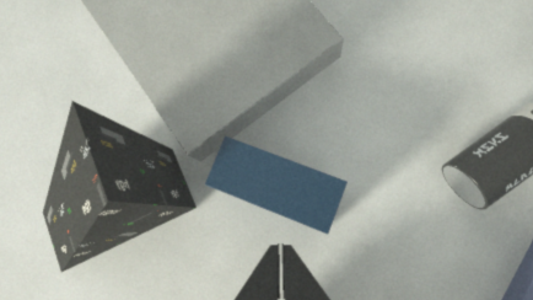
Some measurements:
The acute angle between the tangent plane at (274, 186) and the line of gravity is 90°.
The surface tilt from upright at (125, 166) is 0°.
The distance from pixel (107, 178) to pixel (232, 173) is 2.4 inches.
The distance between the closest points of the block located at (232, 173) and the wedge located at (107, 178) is 0.9 inches.
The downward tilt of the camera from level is 76°.
